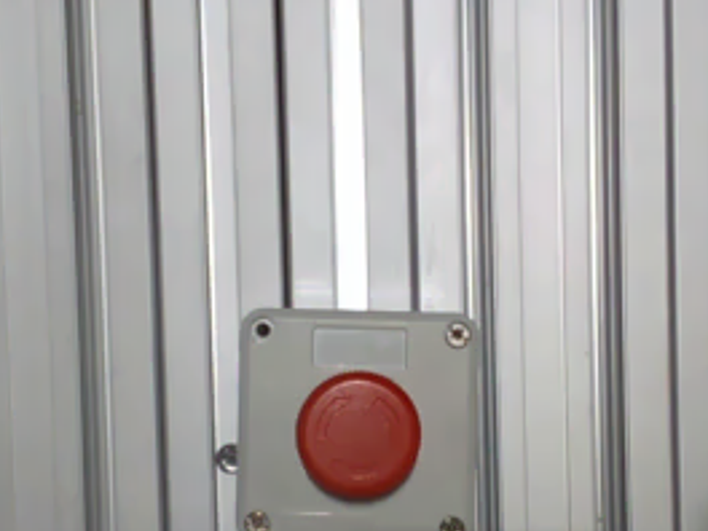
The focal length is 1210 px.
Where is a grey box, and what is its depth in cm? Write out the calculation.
Location: (301, 347)
Edges: (241, 428), (474, 432)
Size in the image = √((474 - 241)² + (432 - 428)²) = 233 px
Physical size ≈ 6.9 cm
Depth = focal length × physical size / size in the image = 1210 × 6.9 / 233 = 35.8 cm
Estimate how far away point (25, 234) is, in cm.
42.4
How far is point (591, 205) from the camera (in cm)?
42.3
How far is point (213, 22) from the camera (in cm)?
42.2
